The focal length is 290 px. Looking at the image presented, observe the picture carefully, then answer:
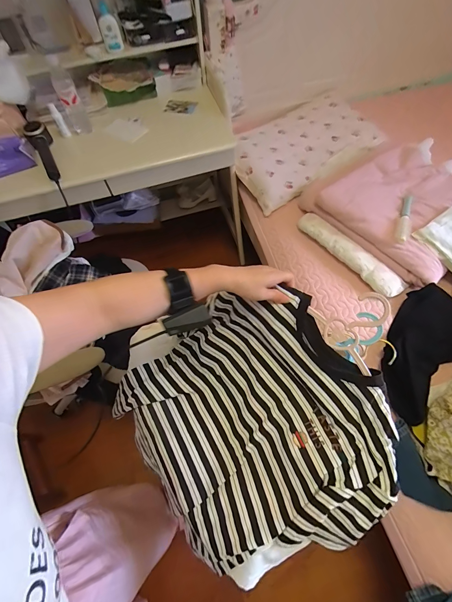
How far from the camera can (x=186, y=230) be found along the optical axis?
5.431ft

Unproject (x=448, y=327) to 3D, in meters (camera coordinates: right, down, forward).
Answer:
(0.672, 0.079, 0.869)

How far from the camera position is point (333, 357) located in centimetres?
46.0

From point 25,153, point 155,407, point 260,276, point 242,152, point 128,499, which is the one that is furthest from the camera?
point 242,152

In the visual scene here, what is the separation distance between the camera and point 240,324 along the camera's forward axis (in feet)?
1.788

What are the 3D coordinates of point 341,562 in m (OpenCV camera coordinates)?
(0.403, 0.917, 1.009)

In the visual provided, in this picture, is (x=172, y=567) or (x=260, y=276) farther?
(x=172, y=567)

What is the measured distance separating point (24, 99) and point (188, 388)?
1140 millimetres

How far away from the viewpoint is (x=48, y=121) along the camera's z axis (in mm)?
1032

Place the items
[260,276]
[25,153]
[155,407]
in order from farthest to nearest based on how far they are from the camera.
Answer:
[25,153], [155,407], [260,276]

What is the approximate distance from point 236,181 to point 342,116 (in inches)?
22.62

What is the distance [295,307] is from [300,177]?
857mm

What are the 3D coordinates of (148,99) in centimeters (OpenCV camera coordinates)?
(-30.1, -78.0, 111.4)

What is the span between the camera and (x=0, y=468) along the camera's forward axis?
0.661 feet

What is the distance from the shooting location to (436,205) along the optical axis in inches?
37.79

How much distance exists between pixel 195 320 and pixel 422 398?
684 millimetres

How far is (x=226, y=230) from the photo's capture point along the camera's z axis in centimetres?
168.7

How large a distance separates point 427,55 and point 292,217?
124.3 centimetres

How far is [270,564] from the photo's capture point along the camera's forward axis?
47.6cm

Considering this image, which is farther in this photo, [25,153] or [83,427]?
[83,427]

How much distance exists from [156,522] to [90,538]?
41.0 centimetres

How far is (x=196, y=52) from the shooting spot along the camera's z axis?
104.4 centimetres
